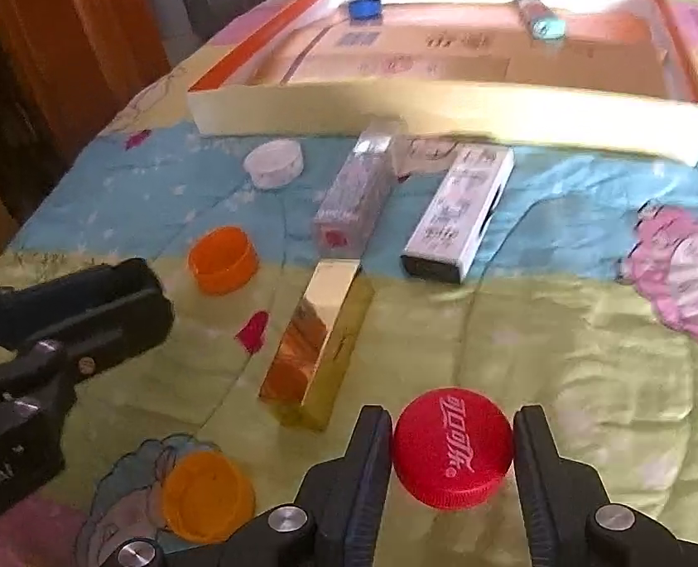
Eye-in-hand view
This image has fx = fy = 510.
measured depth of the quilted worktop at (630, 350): 155 mm
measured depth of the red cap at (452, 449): 111 mm
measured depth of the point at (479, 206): 204 mm
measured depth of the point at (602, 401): 145 mm
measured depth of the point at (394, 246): 214 mm
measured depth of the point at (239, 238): 225 mm
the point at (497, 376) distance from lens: 162 mm
